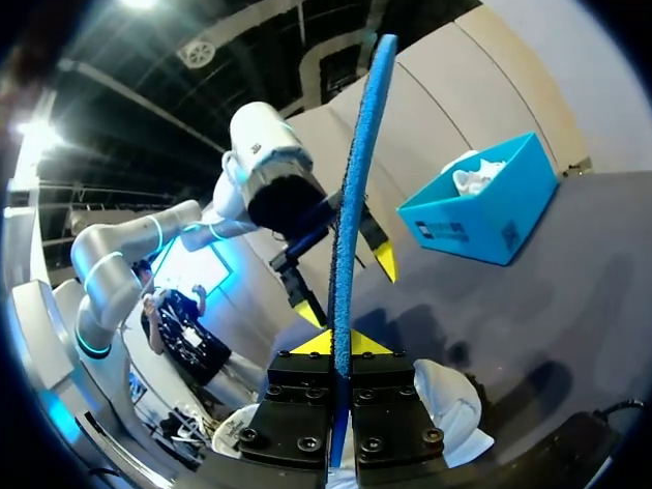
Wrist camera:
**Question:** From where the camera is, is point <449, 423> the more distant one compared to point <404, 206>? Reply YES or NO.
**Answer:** NO

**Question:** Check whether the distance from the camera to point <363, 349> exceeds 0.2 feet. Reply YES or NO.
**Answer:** YES

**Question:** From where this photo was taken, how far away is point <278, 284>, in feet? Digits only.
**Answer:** 6.6

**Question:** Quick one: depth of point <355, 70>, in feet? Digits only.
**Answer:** 13.0

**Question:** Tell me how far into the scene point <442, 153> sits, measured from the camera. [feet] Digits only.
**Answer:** 5.3

